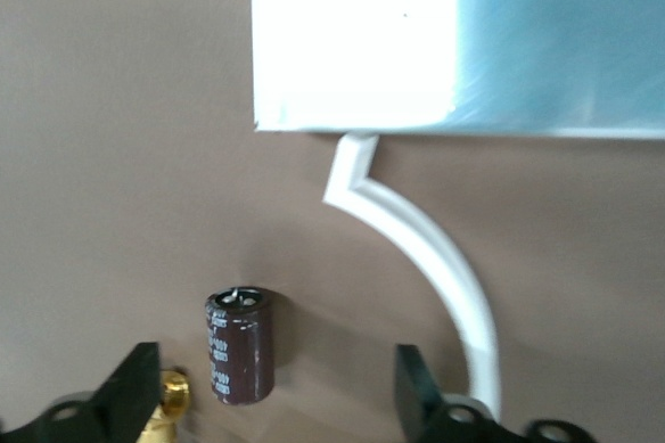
* **forward gap from the jaw tips along the gripper's pointing direction to the gold connector:** 5.8 centimeters
* **the upright dark brown capacitor distance from fingertips:** 2.5 centimeters
* **the gold connector left-right relation to gripper:** left
